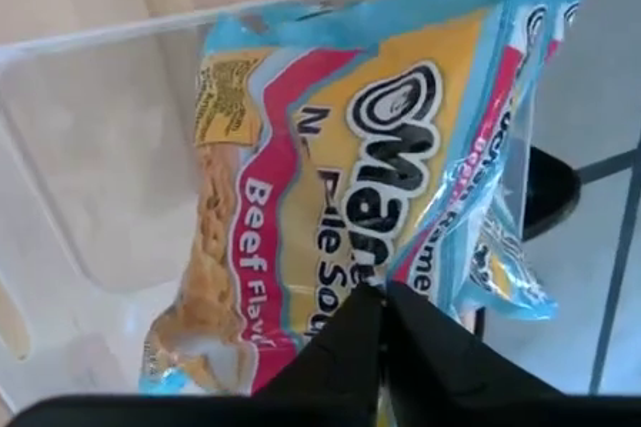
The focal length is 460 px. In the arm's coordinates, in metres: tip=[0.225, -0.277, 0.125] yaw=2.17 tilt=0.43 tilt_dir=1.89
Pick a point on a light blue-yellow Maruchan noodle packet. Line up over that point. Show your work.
Light blue-yellow Maruchan noodle packet: pixel (347, 152)
Going straight down, the gripper lands at: (247, 147)
Error right in the image ≈ -0.002 m
Error up in the image ≈ 0.031 m
Image right, in the arm's axes = (cos(yaw), sin(yaw)) = (cos(2.17), sin(2.17)) = (-0.564, 0.826)
Image up, in the arm's axes = (-sin(yaw), cos(yaw)) = (-0.826, -0.564)
Move = error right · image right + error up · image up = -0.002 · (-0.564, 0.826) + 0.031 · (-0.826, -0.564) = (-0.024, -0.019) m
Goal = tip + move = (0.225, -0.277) + (-0.024, -0.019) = (0.201, -0.296) m
Distance to move = √((-0.024)² + (-0.019)²) = 0.031 m
Lined up before the move (within 0.02 m)? 0.031 ≥ 0.02, so no
